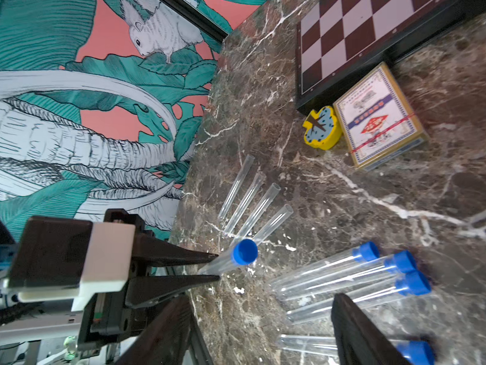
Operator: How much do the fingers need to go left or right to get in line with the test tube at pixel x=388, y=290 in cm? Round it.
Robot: right 11
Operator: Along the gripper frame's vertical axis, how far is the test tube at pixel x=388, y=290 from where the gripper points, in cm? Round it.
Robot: down 7
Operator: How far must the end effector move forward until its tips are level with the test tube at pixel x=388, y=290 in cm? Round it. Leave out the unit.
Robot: 6
